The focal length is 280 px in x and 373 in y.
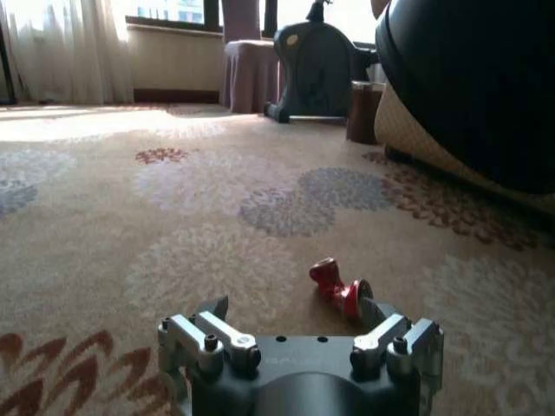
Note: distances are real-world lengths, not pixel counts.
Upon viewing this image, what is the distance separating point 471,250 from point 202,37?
8.326 feet

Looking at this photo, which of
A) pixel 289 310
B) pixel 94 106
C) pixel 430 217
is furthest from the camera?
pixel 94 106

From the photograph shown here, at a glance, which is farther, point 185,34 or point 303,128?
point 185,34

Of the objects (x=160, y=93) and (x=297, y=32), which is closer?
(x=297, y=32)

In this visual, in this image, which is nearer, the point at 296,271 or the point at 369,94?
the point at 296,271

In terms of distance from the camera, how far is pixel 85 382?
357 millimetres

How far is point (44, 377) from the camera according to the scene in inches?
14.22

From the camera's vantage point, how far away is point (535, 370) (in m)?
0.411

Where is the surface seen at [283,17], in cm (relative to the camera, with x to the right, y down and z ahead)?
(3.7, -148.8, 289.3)

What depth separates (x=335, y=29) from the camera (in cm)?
210.0

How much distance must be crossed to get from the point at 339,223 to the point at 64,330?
607mm

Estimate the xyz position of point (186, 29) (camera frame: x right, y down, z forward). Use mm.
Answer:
(-840, -1222, 2524)

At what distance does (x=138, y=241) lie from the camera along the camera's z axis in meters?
0.634

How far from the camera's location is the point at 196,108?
93.26 inches

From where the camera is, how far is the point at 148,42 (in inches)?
95.36

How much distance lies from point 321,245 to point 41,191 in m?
0.827

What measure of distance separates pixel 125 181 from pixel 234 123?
104.7cm

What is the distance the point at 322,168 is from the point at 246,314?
30.55 inches

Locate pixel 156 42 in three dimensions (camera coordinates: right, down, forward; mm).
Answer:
(-1069, -1092, 2442)

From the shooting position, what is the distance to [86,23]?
2.154 m

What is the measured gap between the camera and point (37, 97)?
2.181 meters

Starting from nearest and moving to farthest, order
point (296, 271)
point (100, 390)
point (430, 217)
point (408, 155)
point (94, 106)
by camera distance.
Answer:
point (100, 390)
point (296, 271)
point (430, 217)
point (408, 155)
point (94, 106)

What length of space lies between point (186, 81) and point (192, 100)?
0.443 ft
